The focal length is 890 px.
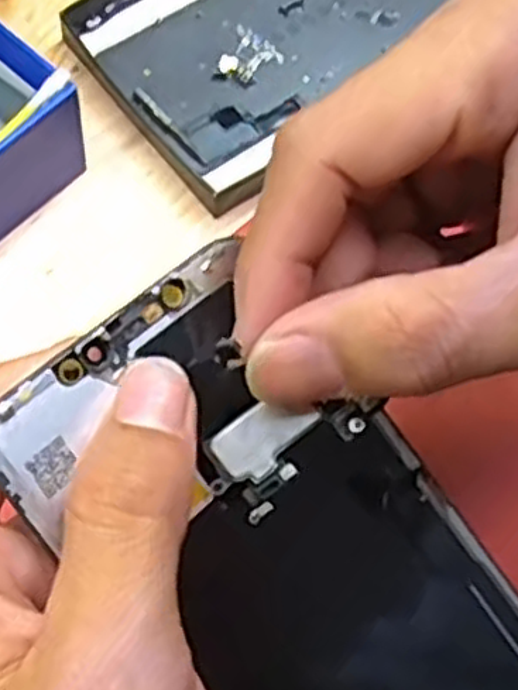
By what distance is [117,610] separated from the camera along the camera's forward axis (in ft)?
0.453

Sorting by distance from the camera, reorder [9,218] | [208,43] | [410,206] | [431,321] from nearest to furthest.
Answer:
[431,321]
[410,206]
[9,218]
[208,43]

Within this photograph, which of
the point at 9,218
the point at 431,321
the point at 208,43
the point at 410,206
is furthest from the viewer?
the point at 208,43

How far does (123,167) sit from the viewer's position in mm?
305

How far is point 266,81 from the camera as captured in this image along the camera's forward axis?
0.321 meters

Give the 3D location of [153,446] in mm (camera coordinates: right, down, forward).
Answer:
(-19, 18, 156)

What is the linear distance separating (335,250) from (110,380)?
54mm

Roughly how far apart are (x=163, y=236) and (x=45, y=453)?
0.140 m

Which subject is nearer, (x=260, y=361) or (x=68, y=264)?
(x=260, y=361)

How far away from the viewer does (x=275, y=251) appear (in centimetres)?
17.0

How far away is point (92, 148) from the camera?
0.307 metres

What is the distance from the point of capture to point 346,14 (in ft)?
1.103

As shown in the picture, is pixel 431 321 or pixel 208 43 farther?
pixel 208 43

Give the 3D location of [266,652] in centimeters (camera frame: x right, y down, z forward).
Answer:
(0.2, 12.2, 35.4)

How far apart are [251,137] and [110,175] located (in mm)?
51

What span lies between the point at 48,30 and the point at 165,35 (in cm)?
4.5

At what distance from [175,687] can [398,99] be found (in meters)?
0.106

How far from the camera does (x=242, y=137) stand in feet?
1.015

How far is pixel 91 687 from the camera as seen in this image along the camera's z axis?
0.434 ft

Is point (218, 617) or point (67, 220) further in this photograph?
point (218, 617)

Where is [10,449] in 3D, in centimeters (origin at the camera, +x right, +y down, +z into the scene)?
(-4.8, 2.0, 16.6)

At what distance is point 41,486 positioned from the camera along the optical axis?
16.8cm

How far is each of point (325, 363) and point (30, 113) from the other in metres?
0.146
